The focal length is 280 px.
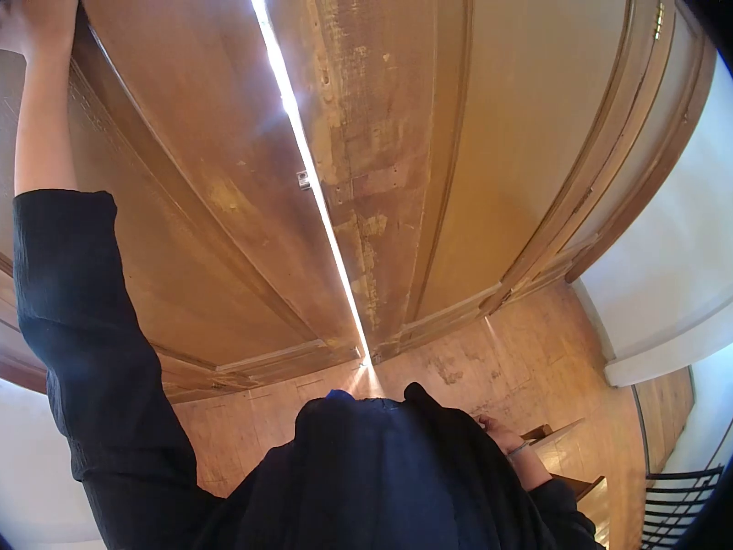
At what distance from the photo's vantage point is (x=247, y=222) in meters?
0.337

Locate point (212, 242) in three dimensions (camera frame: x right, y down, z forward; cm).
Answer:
(-22.0, -4.6, 35.8)

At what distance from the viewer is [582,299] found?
136.3cm

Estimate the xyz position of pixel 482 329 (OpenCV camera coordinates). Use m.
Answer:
(0.640, 0.301, 1.440)

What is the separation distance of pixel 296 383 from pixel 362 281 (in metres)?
1.079

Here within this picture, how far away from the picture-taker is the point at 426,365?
54.14 inches

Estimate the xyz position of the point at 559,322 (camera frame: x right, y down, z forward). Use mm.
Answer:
(1162, 289, 1379)

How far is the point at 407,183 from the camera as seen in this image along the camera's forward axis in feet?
1.065

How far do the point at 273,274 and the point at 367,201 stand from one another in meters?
0.239

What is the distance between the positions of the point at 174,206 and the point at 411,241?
1.145 ft

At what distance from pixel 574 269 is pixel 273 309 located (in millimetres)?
1619

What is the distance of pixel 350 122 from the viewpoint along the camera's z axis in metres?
0.223

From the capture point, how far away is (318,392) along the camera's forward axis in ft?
4.330

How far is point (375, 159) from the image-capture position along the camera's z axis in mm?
272

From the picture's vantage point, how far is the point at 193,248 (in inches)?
13.77

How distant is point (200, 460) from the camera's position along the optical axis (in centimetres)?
110.7
